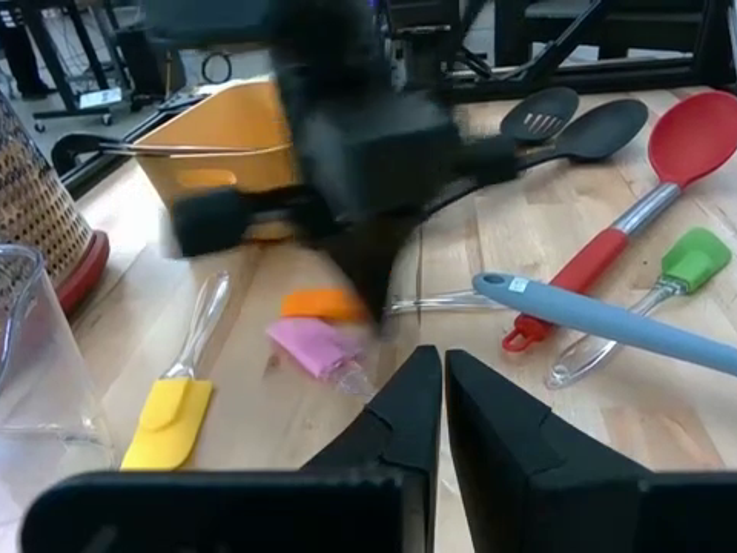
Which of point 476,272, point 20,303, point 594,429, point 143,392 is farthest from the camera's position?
point 476,272

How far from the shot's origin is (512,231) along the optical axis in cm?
37.9

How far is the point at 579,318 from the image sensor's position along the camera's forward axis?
0.24m

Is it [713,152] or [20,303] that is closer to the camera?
[20,303]

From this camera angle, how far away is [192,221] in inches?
8.36

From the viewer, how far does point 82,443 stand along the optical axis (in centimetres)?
24.5

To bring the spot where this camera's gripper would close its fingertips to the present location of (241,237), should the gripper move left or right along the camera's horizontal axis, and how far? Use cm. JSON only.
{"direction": "left", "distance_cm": 7.2}

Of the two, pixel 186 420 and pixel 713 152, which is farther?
pixel 713 152

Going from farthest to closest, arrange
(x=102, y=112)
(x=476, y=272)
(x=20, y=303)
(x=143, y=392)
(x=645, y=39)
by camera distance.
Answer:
(x=102, y=112) → (x=645, y=39) → (x=476, y=272) → (x=143, y=392) → (x=20, y=303)

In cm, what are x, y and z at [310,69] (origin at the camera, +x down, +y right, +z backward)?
(-8.9, -2.4, -21.6)

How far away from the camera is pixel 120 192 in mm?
534

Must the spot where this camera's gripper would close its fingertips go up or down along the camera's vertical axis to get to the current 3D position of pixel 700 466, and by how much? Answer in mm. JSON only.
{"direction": "down", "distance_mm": 58}

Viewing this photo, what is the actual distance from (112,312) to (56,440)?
121 mm

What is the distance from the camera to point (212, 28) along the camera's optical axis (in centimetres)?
17.7

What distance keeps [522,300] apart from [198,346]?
194 millimetres

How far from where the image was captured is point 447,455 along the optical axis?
21.5 cm

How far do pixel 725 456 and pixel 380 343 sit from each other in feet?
0.56

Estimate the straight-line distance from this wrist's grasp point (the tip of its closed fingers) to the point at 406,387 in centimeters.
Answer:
2.7

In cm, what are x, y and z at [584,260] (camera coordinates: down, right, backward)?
(-1.0, 13.4, -30.1)

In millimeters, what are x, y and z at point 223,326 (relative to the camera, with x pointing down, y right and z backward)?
(32, -92, -323)

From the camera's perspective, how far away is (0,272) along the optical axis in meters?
0.22

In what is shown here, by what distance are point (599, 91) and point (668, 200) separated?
34.2cm

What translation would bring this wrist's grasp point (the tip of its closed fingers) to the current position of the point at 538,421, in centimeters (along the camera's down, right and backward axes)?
(0.1, 0.8, 3.9)

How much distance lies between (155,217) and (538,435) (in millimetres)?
470

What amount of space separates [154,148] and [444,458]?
30.7 centimetres

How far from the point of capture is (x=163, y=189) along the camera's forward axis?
39.5cm

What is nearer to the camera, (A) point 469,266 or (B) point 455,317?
(B) point 455,317
